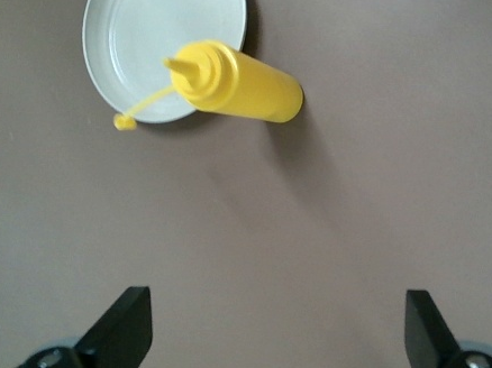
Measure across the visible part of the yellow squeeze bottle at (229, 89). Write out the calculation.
Physical size ~ 4.5 cm
Edge pixels: (218, 112), (246, 55)
Apparent size = sqrt((246 - 218)**2 + (112 - 55)**2) = 64 px
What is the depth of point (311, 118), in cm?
39.2
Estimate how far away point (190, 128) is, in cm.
43.8
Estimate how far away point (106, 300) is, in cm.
45.7
